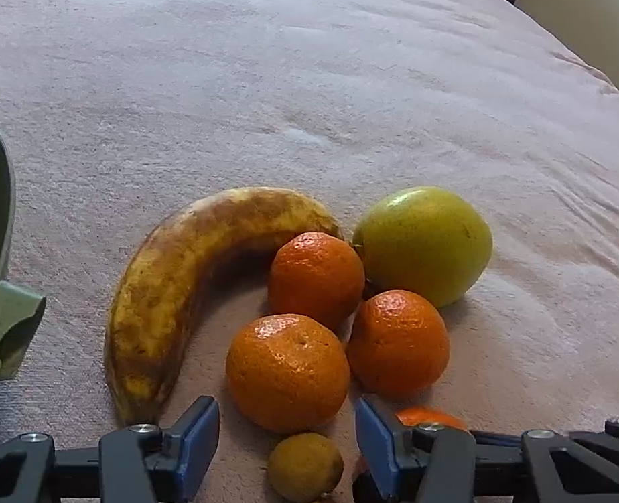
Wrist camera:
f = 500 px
**Could you estimate how far the surface at (203, 451) is from the camera? No need to be exact.**
115 mm

**What's the camera depth reading for the surface at (184, 297)? No need to be exact.**
185 mm

**The surface at (604, 41) — depth? No need to be exact.**
1576 mm

**If I'm looking through this camera, how far away is the surface at (510, 307)? No need to be exact.**
266 mm

**What depth would a depth sensor at the camera report for the surface at (589, 43)? No need to be exact.**
1652 mm

**Find the depth of the surface at (200, 91). No need to be exact.**
340 mm

